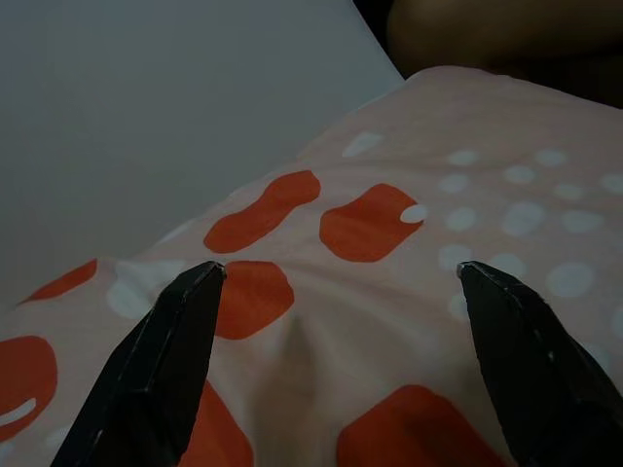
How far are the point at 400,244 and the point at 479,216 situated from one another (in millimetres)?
38

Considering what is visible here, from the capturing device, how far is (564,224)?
0.549ft

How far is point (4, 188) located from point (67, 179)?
0.131 ft

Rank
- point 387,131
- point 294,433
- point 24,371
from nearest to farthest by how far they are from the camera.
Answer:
1. point 294,433
2. point 24,371
3. point 387,131

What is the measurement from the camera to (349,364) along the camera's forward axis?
0.483ft

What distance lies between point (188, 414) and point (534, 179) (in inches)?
7.14

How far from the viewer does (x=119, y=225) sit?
291 millimetres

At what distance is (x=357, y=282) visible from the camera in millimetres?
173

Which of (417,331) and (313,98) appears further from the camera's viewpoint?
(313,98)

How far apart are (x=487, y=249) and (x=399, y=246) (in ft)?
0.121

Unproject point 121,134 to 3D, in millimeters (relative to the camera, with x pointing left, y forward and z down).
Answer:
(144, 293, -72)

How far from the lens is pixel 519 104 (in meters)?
0.243

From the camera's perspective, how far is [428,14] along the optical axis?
384 millimetres

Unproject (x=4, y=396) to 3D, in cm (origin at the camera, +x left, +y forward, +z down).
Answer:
(14.0, 17.8, 7.4)

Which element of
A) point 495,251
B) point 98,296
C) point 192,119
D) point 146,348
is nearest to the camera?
point 146,348

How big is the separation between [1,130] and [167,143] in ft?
0.359

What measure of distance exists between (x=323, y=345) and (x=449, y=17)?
1.181ft

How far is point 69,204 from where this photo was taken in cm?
28.4

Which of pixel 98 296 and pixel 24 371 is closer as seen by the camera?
pixel 24 371

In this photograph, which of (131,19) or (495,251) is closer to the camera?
(495,251)

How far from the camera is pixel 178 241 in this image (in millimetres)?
254

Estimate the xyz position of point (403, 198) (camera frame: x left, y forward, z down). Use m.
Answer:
(-0.045, 0.201, -0.017)

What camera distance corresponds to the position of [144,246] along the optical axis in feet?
0.955
